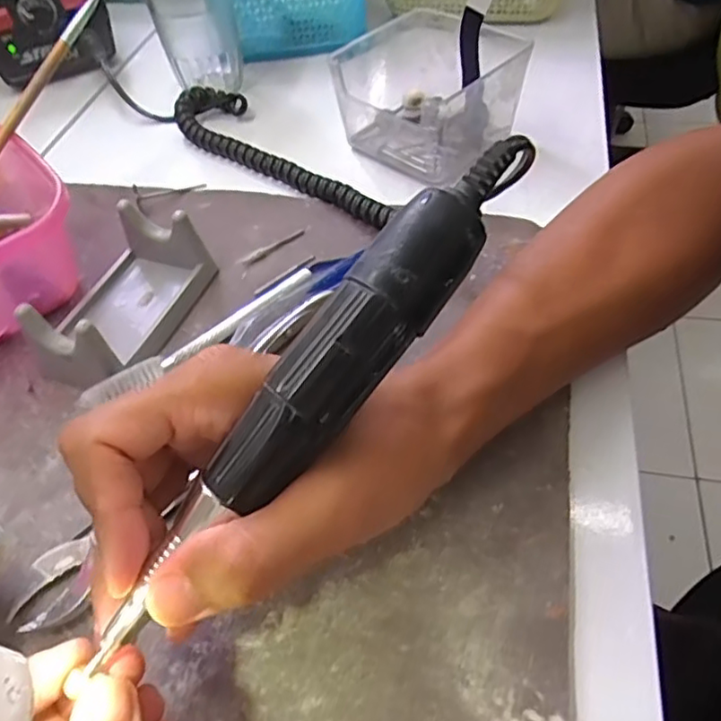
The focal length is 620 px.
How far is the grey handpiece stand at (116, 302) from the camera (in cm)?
32.1
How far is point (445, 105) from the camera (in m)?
0.385
